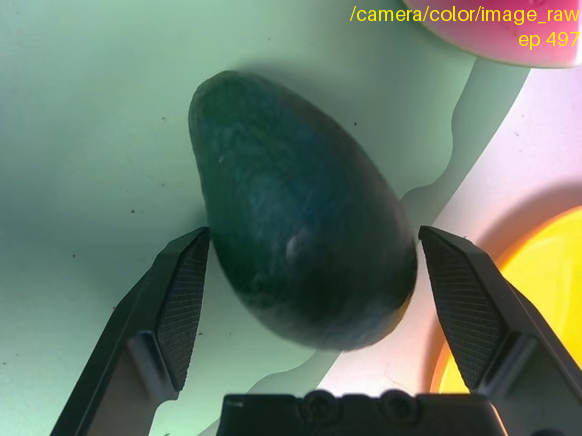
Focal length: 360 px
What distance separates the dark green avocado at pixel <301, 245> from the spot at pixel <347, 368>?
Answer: 10.3 cm
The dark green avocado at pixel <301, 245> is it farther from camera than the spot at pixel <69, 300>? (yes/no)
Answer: no
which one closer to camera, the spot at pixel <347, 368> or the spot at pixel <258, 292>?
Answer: the spot at pixel <258, 292>
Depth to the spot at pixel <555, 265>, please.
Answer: 19.8 cm
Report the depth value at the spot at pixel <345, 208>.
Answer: 10.0 cm
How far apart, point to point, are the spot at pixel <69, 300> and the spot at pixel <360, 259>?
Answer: 10.8 cm
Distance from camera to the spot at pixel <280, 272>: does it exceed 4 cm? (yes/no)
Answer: yes
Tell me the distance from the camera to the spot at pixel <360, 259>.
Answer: 10.0 cm
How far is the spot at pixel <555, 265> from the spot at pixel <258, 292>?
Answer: 18.2 cm
